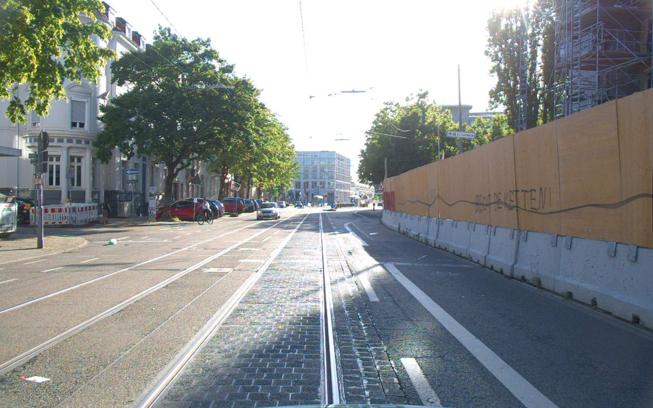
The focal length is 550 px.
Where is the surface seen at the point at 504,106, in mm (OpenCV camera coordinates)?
(16319, -8501, 51788)

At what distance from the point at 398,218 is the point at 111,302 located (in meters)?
23.9

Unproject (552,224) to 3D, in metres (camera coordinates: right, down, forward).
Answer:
(4.24, 0.44, 10.53)

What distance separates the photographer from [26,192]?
3617cm

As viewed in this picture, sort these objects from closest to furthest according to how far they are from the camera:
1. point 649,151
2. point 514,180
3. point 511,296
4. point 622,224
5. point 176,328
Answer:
point 176,328 → point 649,151 → point 622,224 → point 511,296 → point 514,180

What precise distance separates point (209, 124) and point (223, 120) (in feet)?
3.75

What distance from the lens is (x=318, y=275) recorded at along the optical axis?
36.6 feet

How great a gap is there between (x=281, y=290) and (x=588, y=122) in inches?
224

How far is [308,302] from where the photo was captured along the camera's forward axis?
822 centimetres

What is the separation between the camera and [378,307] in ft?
25.9

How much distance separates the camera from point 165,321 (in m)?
6.78

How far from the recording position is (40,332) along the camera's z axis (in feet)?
20.4

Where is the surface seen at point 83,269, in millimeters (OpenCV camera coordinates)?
(-5363, 1422, 11842)

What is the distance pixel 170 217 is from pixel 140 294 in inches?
1173

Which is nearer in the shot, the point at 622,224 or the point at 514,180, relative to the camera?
the point at 622,224

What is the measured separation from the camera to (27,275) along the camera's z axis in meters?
10.5

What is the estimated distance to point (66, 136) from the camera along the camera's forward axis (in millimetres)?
35529

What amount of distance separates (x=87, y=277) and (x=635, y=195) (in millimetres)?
9538

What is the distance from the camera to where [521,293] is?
30.9ft

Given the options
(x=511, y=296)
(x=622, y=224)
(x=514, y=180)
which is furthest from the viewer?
(x=514, y=180)

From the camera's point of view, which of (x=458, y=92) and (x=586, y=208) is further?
(x=458, y=92)

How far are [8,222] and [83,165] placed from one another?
728 inches

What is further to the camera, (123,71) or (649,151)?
(123,71)
